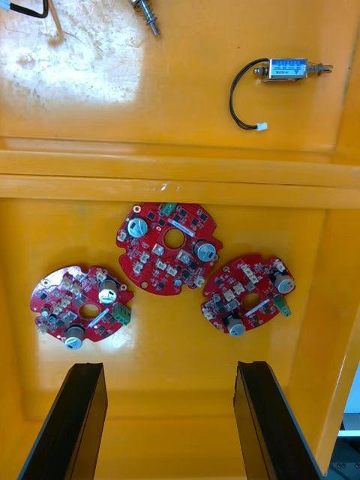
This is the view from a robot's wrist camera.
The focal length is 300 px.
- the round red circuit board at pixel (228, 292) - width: 89 millimeters
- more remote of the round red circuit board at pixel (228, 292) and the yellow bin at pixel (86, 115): The round red circuit board
